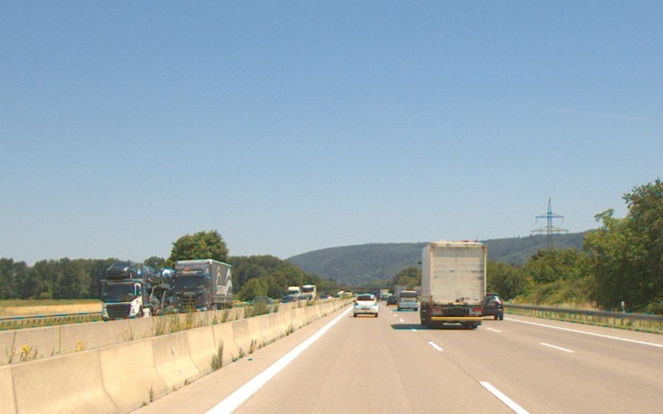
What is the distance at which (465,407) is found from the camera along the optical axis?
52.2ft

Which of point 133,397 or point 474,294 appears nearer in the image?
point 133,397

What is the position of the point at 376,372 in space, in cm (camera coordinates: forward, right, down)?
(2295, 90, 315)

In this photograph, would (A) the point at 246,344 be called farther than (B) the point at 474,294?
No

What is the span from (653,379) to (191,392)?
867 cm

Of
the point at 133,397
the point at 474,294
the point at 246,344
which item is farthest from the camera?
the point at 474,294

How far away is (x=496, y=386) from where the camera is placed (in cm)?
1956

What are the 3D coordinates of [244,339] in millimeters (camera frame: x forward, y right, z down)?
(30136, -2253, 3291)

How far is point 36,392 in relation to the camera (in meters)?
11.5

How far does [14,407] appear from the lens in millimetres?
10701

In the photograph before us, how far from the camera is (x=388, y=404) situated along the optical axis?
1614 centimetres

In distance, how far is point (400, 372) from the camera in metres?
23.0

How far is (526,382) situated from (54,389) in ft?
33.9

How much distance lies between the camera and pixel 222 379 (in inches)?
818

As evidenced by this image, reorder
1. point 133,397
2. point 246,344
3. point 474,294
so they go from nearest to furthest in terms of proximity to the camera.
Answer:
point 133,397 < point 246,344 < point 474,294

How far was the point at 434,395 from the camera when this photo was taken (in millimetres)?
17596

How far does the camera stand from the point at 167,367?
1871 centimetres

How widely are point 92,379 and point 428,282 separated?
4145 cm

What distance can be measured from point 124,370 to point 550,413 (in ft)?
18.7

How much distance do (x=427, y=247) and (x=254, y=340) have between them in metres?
23.8

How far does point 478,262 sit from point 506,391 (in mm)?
33222

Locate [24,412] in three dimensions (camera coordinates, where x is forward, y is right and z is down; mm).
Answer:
(10989, -2880, 1844)
